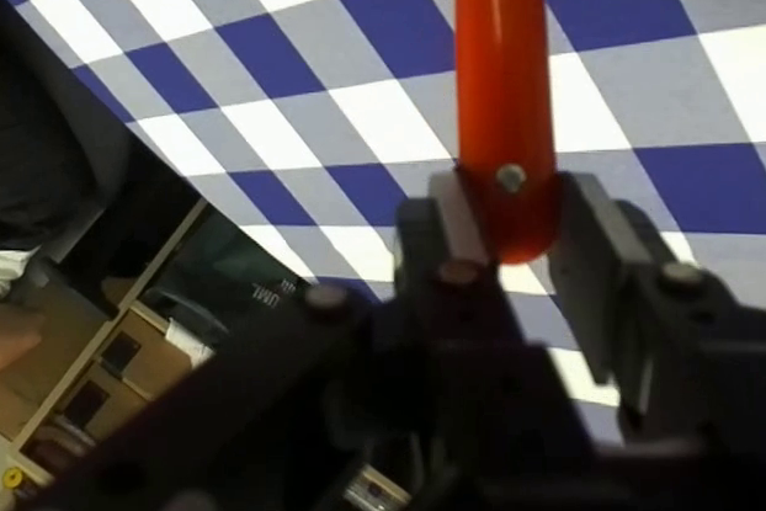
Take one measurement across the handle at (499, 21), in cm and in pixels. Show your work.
True size ~ 1.6 cm
Edges: (454, 24), (545, 18)
Apparent size = sqrt((545 - 454)**2 + (24 - 18)**2) = 91 px
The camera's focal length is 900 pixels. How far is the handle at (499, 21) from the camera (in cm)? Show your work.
Depth = focal length * true size / apparent size = 900 * 1.6 / 91 = 15.8 cm
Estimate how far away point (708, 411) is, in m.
0.100
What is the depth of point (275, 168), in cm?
45.9
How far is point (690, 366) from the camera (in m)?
0.105
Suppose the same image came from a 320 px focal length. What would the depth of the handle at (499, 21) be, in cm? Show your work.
Depth = focal length * true size / apparent size = 320 * 1.6 / 91 = 5.6 cm
